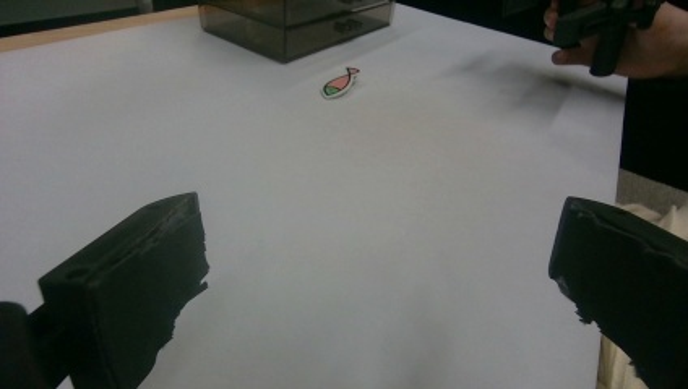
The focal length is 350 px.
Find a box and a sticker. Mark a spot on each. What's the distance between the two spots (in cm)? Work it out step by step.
Box: pixel (284, 28), depth ≈ 34.9 cm
Sticker: pixel (338, 86), depth ≈ 34.5 cm
Difference across the image ≈ 8.0 cm
Depth difference = 34.9 - 34.5 = 0.4 cm
Straight-line distance = sqrt(difference across the image^2 + depth difference^2) = sqrt(8.0^2 + 0.4^2) = 8.0 cm
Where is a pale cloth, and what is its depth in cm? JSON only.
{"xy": [615, 367], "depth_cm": 16.2}
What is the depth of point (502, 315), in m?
0.18
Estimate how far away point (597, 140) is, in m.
0.33
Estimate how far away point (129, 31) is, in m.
0.39
